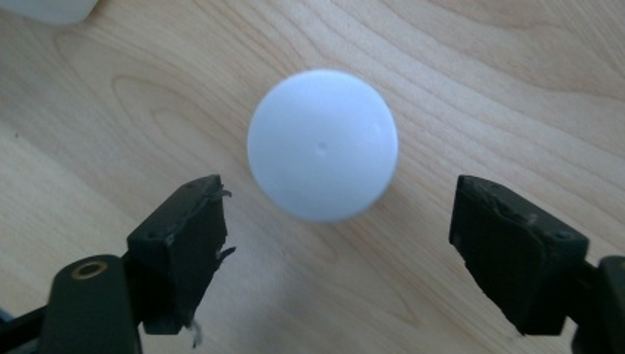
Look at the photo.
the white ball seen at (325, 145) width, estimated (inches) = 1.5
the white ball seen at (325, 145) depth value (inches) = 3.3
